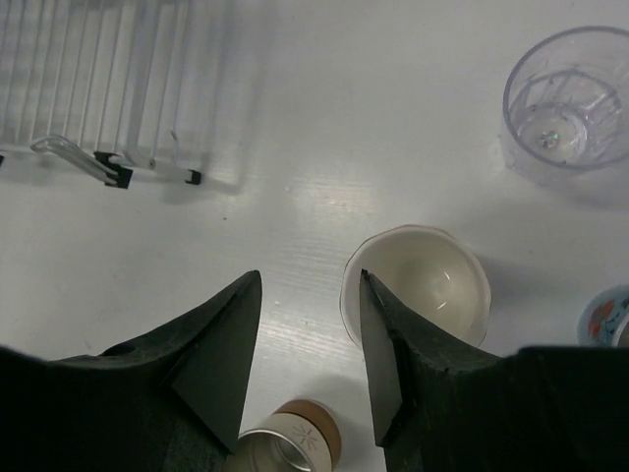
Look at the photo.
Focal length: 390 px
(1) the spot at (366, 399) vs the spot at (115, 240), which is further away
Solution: the spot at (115, 240)
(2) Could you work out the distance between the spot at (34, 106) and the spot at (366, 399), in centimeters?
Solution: 52.0 cm
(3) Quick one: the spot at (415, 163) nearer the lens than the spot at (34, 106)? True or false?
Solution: true
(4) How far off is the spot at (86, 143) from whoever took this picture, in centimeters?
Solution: 44.7 cm
